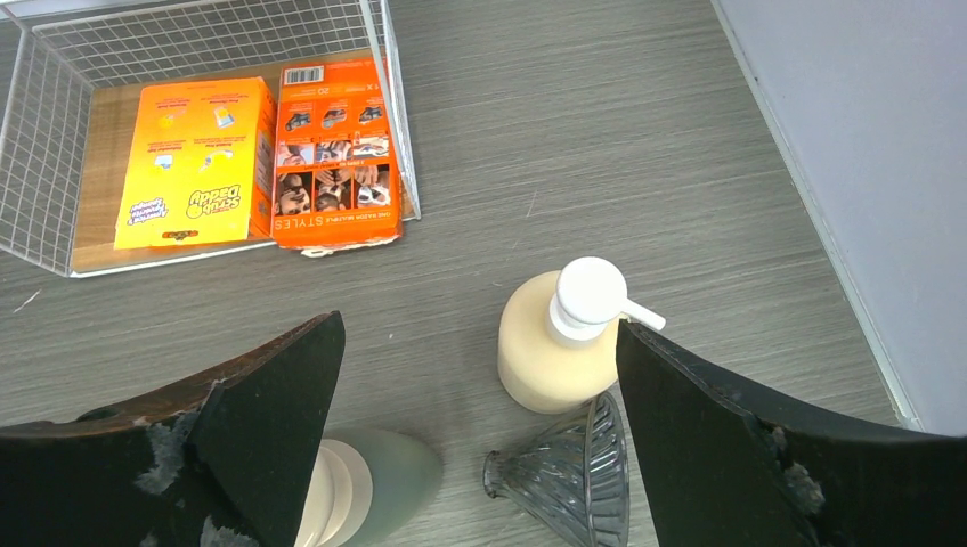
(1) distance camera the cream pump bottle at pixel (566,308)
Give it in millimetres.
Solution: 209 mm
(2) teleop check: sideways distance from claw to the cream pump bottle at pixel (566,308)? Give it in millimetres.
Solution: 37 mm right
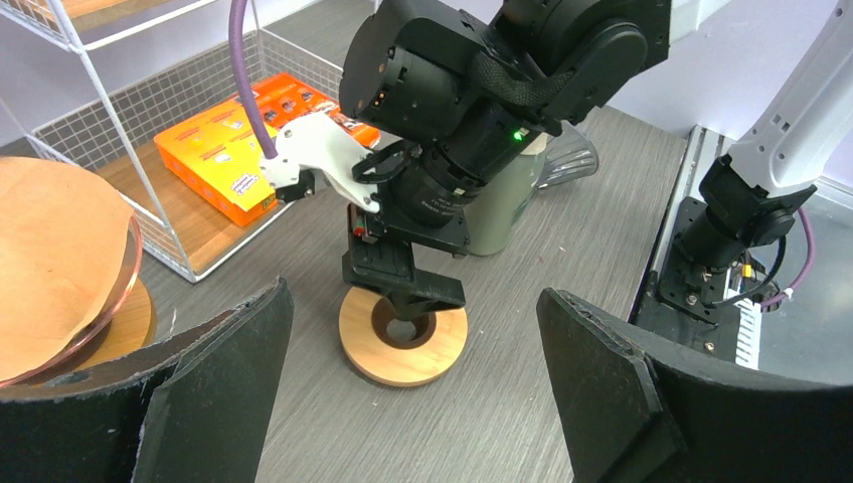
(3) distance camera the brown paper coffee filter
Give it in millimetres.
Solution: 214 mm
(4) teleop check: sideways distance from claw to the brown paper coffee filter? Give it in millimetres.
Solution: 176 mm left
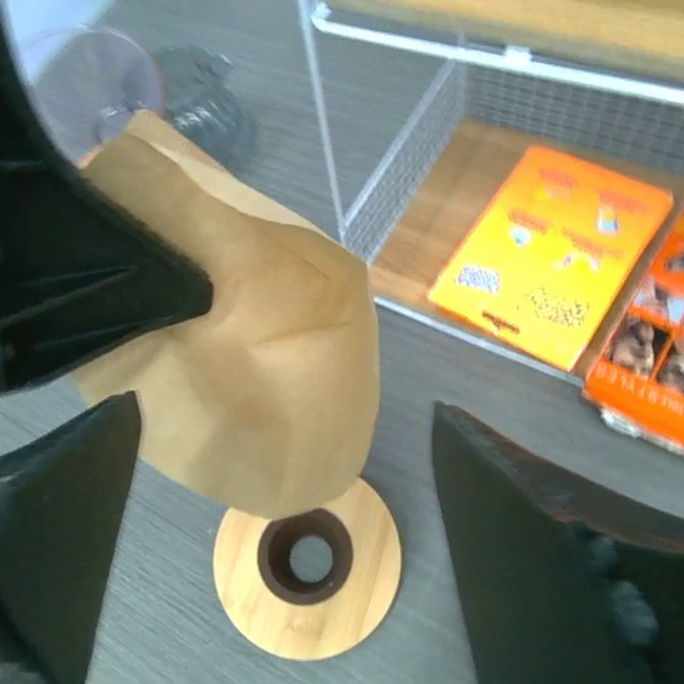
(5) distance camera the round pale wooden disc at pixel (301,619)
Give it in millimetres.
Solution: 371 mm
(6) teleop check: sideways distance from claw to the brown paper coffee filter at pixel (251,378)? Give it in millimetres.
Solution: 11 mm left
